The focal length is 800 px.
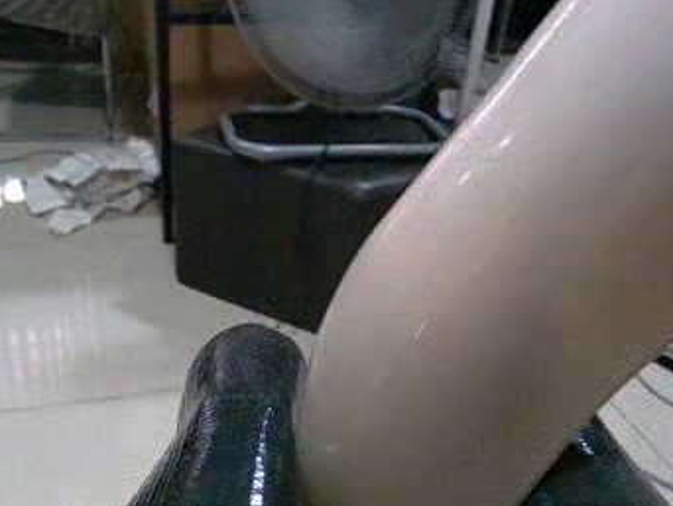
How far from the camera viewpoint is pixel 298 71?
4.175 ft

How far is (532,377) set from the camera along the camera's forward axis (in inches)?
2.32

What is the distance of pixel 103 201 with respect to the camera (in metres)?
1.671

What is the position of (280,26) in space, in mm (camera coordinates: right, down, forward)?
(-85, -338, 1228)

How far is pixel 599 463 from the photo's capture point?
6.6cm

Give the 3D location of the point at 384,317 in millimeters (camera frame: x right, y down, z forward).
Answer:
(4, 5, 62)

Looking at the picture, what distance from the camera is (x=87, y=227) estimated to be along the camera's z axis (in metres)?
1.629

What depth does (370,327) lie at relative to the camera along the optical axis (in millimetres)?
63

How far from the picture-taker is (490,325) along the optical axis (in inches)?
2.29

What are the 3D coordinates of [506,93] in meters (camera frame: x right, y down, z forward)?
(0.013, -0.012, 0.063)

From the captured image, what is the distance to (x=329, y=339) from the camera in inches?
2.64

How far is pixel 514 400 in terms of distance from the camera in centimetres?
5.9
